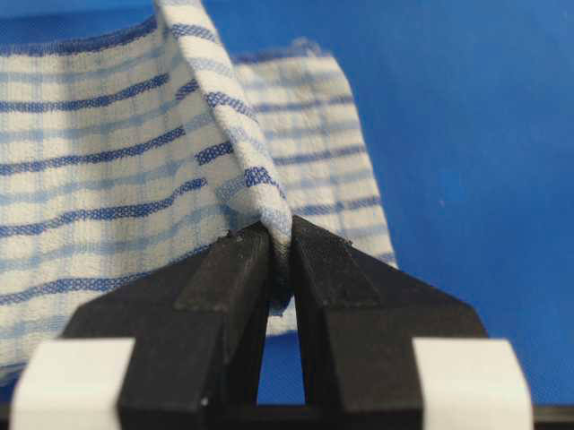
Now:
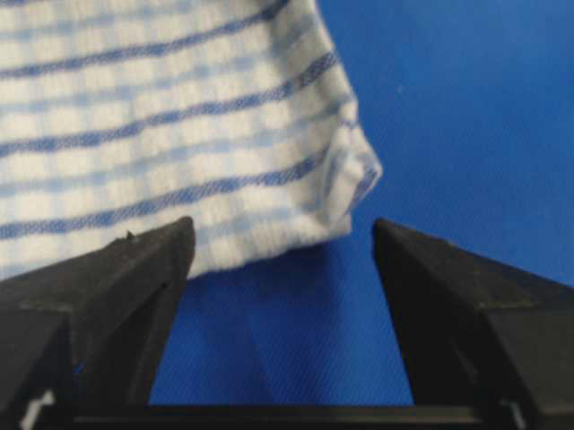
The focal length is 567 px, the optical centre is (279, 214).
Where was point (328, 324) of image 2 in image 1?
hidden
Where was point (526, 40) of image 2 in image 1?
[537, 177]
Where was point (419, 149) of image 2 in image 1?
[452, 254]
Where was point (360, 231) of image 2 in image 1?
hidden
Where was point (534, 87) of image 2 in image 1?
[541, 213]
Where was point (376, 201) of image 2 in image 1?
hidden
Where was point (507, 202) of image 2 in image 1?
[518, 300]
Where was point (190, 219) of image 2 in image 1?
moved
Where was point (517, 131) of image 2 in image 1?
[528, 246]
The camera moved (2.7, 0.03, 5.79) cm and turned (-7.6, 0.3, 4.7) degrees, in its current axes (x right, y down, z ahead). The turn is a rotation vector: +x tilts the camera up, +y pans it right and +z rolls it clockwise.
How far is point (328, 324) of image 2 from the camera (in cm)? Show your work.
In image 1: hidden, so can't triangulate
Depth by eye ≈ 17.7 cm
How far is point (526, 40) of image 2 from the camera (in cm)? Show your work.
In image 1: (537, 177)
Lens distortion: small
Without the rotation = (537, 177) rotated by (7.6, -0.3, -4.7) degrees = (532, 79)
Shift in y = 79 - 40 = 39 px
Pixels from centre = 79 - 214 = -135 px
Depth = (focal length * move down - pixels from centre * move ahead) / shift = (567 * 0.03 - (-135) * 5.79) / 39 = (17.01 - (-781.65)) / 39 = 798.66 / 39 = 20.5 cm
